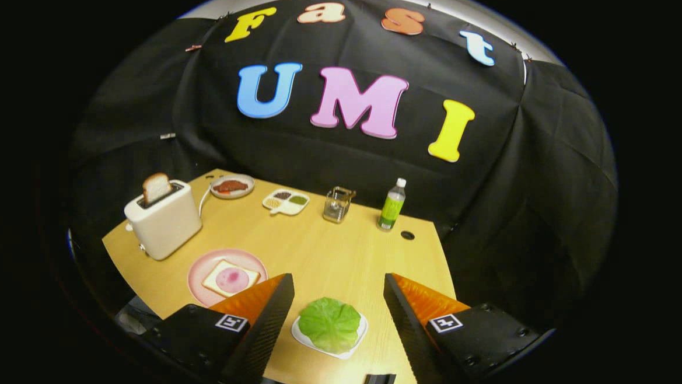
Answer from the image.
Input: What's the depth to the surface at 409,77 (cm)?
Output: 59.7 centimetres
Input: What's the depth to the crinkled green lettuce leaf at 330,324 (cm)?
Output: 28.2 centimetres
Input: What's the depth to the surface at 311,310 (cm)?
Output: 31.2 centimetres
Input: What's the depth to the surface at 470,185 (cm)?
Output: 78.8 centimetres
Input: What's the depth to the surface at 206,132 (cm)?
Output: 84.7 centimetres
